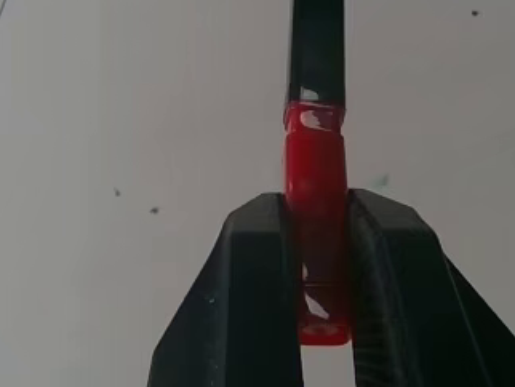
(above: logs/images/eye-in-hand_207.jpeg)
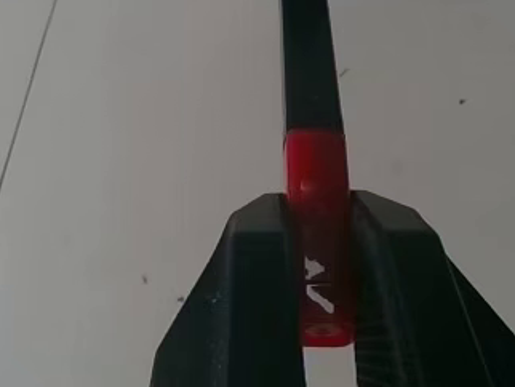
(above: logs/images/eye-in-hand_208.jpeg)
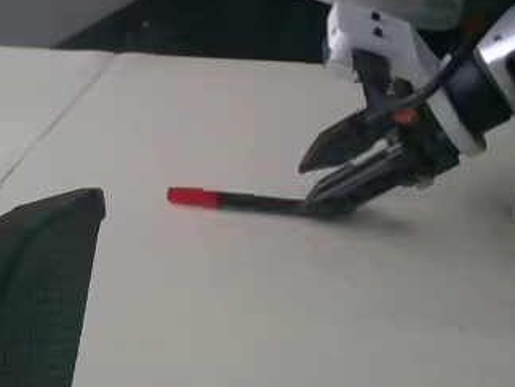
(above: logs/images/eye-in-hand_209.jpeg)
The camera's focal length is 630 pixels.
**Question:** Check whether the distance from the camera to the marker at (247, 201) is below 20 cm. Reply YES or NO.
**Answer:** NO

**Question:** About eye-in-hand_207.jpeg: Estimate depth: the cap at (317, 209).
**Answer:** 9.5 cm

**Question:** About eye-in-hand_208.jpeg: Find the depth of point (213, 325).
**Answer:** 7.0 cm

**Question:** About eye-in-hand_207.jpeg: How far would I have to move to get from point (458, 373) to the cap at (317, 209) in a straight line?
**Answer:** 3.7 cm

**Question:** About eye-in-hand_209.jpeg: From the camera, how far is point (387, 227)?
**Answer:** 40.0 cm

